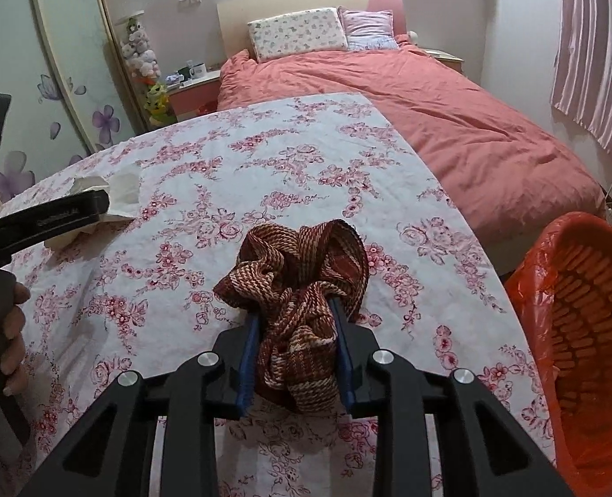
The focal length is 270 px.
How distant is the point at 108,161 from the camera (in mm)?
278

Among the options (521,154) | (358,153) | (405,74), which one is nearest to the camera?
(358,153)

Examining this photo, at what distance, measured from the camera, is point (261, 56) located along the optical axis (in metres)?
1.448

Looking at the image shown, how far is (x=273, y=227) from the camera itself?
12.9cm

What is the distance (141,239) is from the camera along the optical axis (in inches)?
7.02

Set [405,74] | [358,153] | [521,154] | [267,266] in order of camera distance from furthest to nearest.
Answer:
[405,74], [521,154], [358,153], [267,266]

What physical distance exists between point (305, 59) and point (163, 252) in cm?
171.0

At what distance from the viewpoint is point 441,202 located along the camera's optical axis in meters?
0.175

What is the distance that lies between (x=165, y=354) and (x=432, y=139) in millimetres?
817

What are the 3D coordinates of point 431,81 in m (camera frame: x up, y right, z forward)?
(0.823, 0.633, 1.065)

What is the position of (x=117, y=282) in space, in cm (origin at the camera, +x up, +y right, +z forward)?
(-2.4, -12.9, 15.4)

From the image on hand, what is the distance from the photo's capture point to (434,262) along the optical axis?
0.476 ft

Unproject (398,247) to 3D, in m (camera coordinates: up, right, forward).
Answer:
(0.000, 0.055, 0.154)

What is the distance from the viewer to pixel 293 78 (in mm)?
1157

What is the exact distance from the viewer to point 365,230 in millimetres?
165

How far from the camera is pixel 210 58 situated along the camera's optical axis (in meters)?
1.627

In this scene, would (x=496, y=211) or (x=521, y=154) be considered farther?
(x=521, y=154)

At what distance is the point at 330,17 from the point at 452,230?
79.96 inches

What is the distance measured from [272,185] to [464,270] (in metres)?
0.146

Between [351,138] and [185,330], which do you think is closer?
[185,330]

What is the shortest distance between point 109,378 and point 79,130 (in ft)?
5.582

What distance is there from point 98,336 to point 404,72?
1590mm

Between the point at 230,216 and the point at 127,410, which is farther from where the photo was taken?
the point at 230,216
